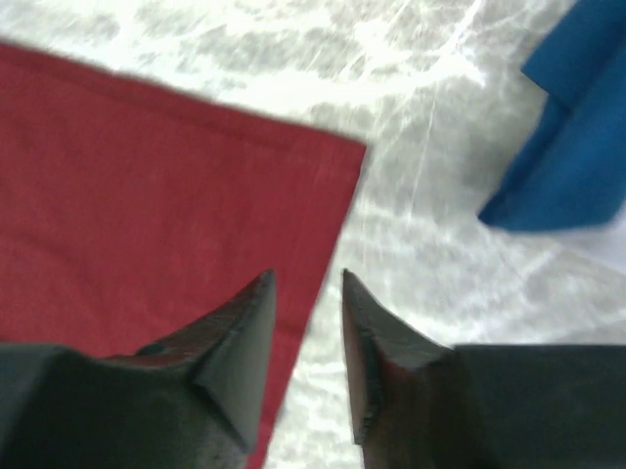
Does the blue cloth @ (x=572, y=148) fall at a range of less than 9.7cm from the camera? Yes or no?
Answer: no
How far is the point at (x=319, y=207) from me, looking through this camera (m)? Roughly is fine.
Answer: about 0.20m
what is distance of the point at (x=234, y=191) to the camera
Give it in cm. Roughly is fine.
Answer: about 20cm
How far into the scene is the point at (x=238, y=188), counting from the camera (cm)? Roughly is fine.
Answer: about 19cm
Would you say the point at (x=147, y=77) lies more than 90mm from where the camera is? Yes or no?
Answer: yes
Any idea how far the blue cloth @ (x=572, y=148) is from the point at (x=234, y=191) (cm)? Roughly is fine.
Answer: about 15cm
